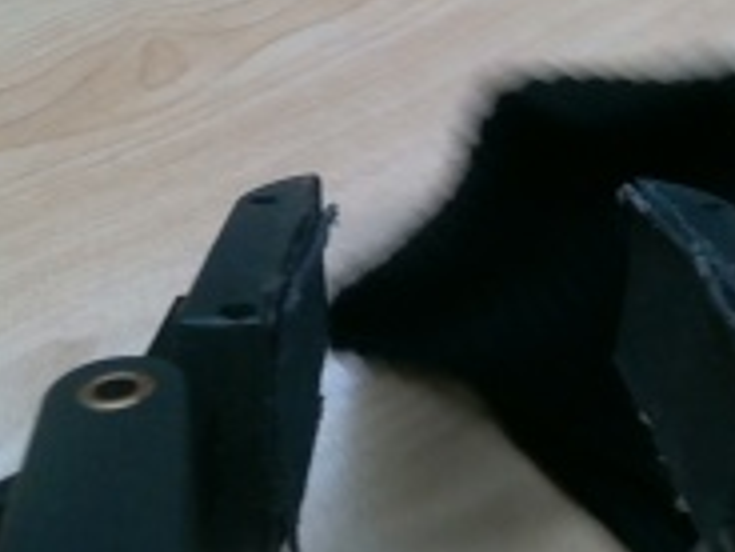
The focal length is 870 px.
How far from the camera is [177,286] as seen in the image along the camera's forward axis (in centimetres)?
16.6

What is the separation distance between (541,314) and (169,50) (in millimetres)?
114

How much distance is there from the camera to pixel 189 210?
0.17m

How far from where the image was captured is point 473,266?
13.6 cm

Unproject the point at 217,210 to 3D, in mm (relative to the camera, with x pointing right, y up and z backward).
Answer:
(-30, 13, -174)

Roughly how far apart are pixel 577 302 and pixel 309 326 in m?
0.05

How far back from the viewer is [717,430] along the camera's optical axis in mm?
80

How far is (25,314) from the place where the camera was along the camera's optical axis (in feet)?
0.54

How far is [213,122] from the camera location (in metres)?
0.18

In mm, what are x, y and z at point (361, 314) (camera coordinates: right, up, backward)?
(-1, -6, -147)

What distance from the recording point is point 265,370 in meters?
0.08

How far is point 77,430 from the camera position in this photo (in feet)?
0.22

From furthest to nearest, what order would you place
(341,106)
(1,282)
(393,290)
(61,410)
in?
(341,106) → (1,282) → (393,290) → (61,410)

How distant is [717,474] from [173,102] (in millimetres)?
143

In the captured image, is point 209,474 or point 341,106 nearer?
point 209,474

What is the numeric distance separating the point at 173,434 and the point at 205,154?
12.2 centimetres

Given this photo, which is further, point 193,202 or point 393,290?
point 193,202

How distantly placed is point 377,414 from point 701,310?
0.257 feet

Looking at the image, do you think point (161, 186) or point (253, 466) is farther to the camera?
point (161, 186)

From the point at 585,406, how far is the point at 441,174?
59mm

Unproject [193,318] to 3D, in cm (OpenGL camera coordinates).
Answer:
(-1.5, -0.4, -7.7)

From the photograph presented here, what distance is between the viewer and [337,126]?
184 millimetres

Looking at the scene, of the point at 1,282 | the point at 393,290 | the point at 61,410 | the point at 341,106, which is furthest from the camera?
the point at 341,106
